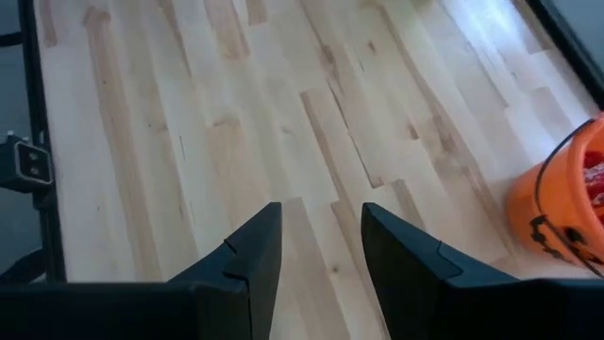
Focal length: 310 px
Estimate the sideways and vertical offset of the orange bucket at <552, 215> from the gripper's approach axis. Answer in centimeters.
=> Move 22.7 cm right and 8.7 cm down.
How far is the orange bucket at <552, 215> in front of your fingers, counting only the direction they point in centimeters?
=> Approx. 15.8 cm.
